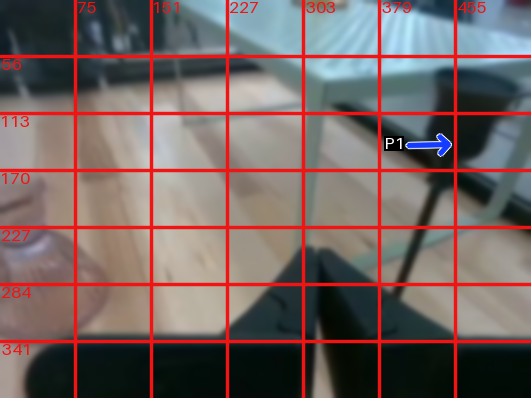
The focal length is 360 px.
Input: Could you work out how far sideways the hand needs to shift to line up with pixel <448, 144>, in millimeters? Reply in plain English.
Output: It comes to 55 mm to the right.
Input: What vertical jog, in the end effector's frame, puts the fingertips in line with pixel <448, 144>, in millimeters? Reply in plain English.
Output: Offset is 27 mm up.
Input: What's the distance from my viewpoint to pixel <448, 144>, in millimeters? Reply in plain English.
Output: The camera is 141 mm from pixel <448, 144>.
